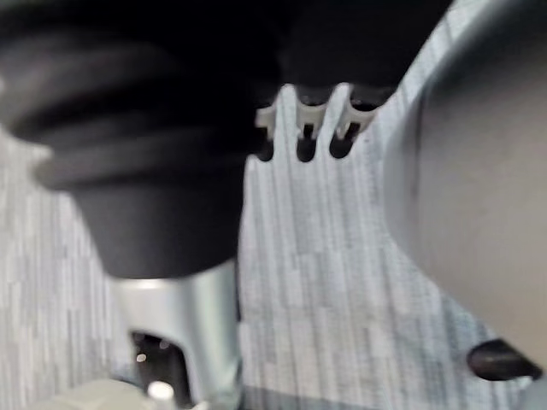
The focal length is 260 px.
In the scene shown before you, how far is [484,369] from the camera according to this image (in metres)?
0.478

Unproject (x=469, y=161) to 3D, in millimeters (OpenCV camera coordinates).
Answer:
(110, -29, 139)

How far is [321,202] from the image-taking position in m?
0.689

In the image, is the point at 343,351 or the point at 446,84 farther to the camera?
the point at 343,351

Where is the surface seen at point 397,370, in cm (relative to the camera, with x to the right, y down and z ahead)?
(28.7, 34.2, 56.2)

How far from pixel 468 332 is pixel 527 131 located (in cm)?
56.0

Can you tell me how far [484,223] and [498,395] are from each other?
0.568 metres

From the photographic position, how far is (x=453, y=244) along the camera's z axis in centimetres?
16.6

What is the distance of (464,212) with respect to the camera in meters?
0.150

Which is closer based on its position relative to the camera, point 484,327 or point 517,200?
point 517,200

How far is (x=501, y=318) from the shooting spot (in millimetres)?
150

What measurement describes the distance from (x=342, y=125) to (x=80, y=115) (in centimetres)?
10.9

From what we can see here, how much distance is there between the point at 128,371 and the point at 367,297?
1.035 m

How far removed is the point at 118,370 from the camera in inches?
43.18

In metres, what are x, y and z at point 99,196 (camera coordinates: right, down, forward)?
(-0.032, -0.004, 0.049)

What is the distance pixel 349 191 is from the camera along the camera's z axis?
0.653 meters

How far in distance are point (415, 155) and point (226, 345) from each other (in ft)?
0.633

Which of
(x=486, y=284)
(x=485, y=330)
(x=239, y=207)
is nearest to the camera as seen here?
(x=239, y=207)

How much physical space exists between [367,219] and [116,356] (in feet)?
3.915

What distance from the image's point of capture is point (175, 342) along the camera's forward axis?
5.8 cm

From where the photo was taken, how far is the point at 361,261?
0.621 m

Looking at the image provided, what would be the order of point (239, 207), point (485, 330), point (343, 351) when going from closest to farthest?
point (239, 207) → point (485, 330) → point (343, 351)

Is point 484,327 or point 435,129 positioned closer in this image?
point 435,129
